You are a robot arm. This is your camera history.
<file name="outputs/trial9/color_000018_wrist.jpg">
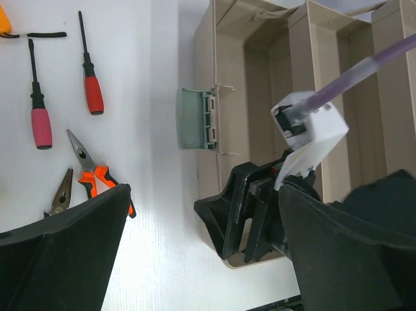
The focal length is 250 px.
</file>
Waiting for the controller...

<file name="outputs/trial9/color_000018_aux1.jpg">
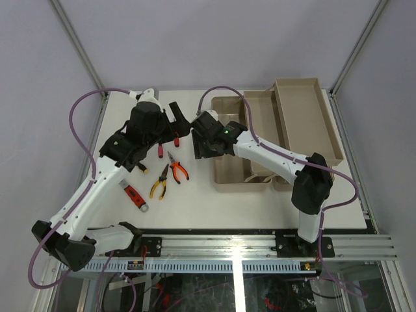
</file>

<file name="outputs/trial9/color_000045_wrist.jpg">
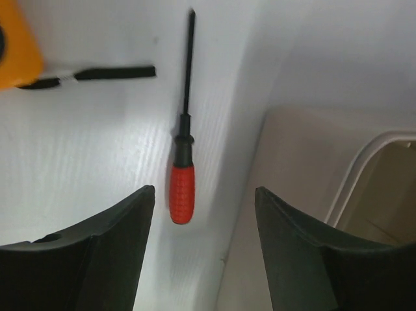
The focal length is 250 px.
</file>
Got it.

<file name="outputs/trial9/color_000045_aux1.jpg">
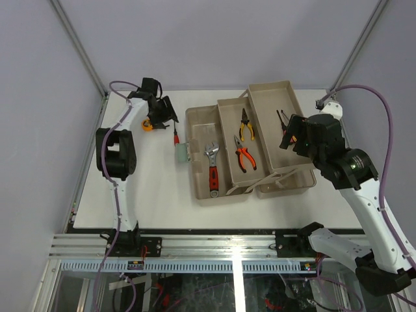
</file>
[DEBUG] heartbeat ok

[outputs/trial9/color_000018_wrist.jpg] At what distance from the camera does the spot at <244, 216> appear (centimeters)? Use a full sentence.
The distance from the camera to the spot at <244, 216> is 21.7 cm.
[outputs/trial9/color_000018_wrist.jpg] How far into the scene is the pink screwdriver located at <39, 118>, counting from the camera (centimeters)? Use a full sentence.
The depth at the pink screwdriver located at <39, 118> is 34.0 cm.
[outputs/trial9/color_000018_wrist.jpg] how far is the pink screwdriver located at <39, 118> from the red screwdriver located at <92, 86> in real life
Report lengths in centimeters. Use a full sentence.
A string stretched from the red screwdriver located at <92, 86> to the pink screwdriver located at <39, 118> would measure 8.4 cm.
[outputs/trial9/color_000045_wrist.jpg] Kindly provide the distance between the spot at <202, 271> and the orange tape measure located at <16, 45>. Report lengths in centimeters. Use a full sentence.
Taking depth into account, the spot at <202, 271> and the orange tape measure located at <16, 45> are 27.1 cm apart.
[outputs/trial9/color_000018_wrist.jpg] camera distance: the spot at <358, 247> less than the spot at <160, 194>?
yes
